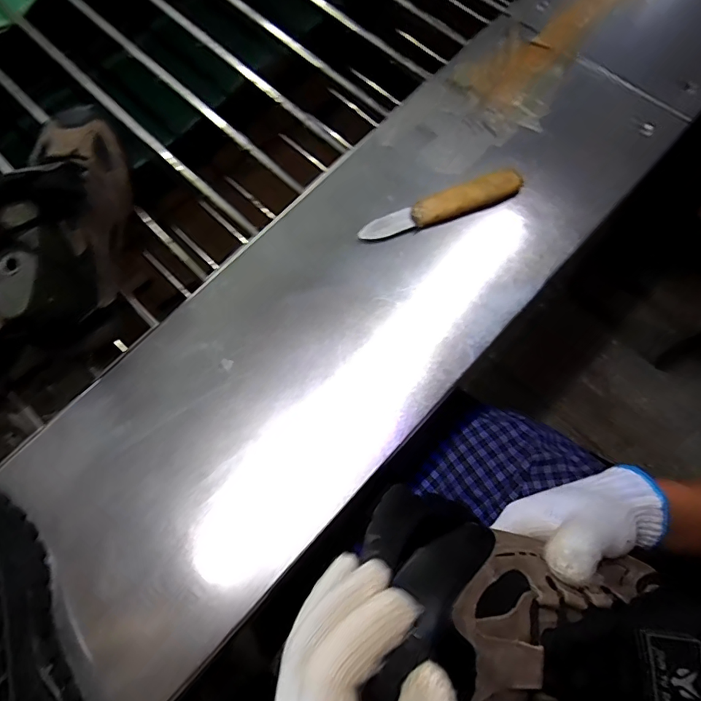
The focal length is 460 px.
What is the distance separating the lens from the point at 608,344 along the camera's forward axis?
113.3 centimetres

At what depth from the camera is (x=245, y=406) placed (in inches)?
15.72

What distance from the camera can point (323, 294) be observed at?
1.388ft

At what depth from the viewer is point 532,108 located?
0.474m

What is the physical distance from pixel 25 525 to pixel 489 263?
0.456m

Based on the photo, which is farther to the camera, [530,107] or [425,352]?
[530,107]

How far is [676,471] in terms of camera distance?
1069mm

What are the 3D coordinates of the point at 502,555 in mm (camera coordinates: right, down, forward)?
(89, 121, 272)

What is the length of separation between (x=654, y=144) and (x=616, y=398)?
801mm

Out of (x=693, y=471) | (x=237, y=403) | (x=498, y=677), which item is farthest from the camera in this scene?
(x=693, y=471)

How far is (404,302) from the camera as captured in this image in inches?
16.40

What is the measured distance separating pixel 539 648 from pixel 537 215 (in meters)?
0.354

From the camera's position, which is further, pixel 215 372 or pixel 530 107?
pixel 530 107

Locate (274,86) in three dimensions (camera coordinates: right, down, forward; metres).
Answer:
(-0.089, -0.307, 0.537)

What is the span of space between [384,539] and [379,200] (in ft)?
1.040

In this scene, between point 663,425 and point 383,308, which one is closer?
point 383,308

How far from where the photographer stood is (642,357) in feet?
3.718

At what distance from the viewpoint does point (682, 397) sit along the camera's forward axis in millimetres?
1113

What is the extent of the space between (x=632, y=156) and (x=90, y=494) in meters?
0.604

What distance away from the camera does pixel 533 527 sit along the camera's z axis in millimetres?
332

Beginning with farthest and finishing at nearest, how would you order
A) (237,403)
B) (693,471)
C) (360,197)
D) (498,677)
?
(693,471), (360,197), (237,403), (498,677)

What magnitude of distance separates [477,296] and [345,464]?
189 mm

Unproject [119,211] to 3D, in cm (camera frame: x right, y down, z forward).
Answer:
(-23.3, -14.0, 46.4)
